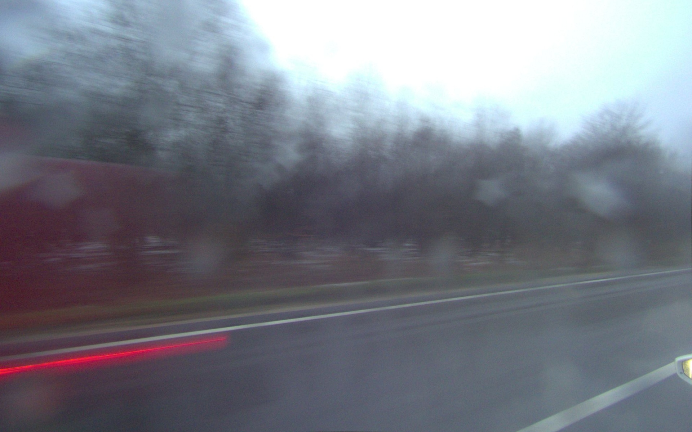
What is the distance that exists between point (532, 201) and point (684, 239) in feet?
59.0

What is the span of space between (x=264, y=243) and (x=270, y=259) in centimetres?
11

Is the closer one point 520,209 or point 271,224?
point 271,224

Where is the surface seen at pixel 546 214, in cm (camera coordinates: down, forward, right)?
(-23, 1877, 1049)

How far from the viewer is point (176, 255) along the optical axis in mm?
1963

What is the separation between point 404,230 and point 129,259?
16.3 m

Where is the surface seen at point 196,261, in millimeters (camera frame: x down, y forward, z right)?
(236, 2013, -864)

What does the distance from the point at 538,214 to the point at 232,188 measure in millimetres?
19863

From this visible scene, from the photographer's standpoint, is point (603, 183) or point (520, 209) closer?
point (520, 209)

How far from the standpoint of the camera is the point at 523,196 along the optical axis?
18.1 meters

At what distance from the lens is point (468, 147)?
1831 cm

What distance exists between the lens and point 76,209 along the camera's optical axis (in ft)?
5.86

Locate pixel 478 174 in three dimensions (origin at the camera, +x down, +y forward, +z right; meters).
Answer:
(-2.30, 19.41, 7.10)

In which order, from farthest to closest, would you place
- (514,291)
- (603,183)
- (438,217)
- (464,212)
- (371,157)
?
(603,183) → (438,217) → (464,212) → (371,157) → (514,291)

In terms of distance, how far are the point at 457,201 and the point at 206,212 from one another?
60.9 feet

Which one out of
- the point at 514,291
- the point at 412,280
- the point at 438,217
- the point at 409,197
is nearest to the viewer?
the point at 514,291

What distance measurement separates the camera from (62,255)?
171 centimetres

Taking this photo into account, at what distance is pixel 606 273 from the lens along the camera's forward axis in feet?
32.7

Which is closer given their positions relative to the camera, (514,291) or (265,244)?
(265,244)

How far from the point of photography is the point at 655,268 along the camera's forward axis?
1160 cm

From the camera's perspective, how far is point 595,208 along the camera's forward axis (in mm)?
27698

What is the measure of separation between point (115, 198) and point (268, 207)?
82 cm

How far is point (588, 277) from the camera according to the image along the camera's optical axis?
9401mm
